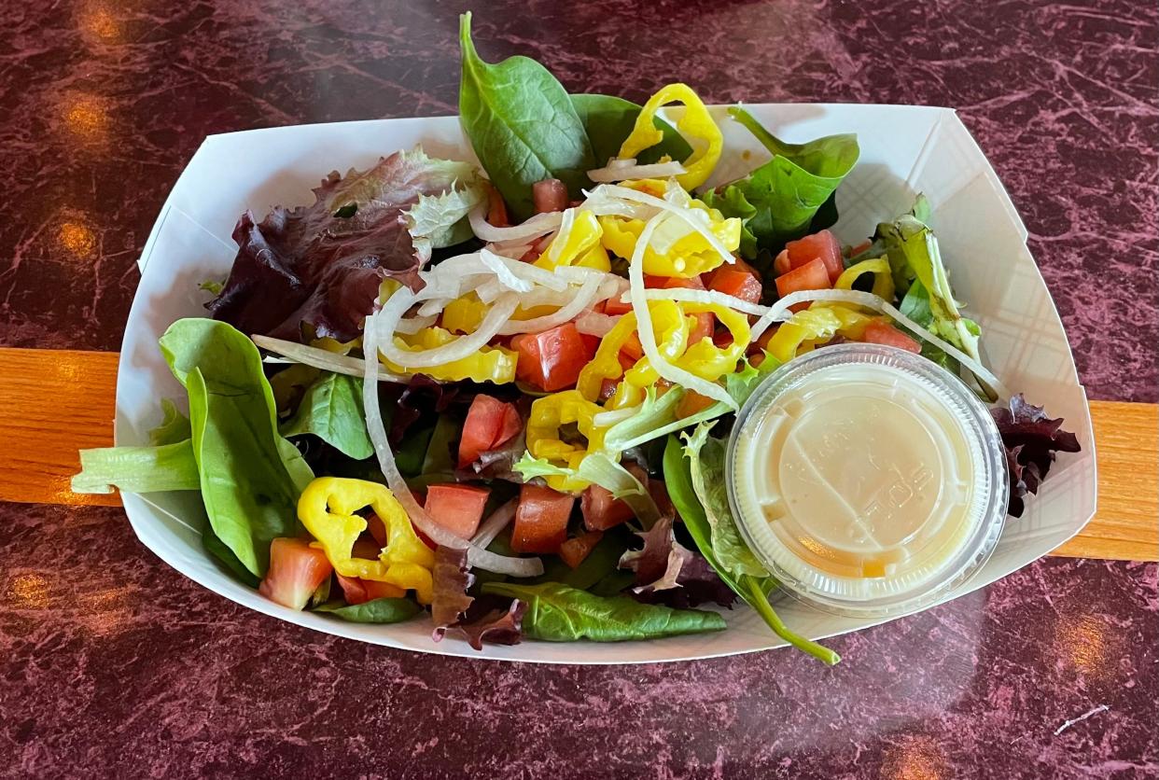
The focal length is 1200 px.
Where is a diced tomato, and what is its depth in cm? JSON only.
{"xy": [551, 357], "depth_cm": 28.2}
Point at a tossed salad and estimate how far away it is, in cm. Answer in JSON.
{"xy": [532, 369], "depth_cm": 28.3}
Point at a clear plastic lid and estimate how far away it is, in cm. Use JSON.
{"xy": [867, 479], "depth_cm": 26.5}
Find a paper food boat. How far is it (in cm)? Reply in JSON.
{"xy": [860, 209], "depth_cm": 32.1}
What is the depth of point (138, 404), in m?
0.283
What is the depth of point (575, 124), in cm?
31.1
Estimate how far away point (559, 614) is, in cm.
26.9
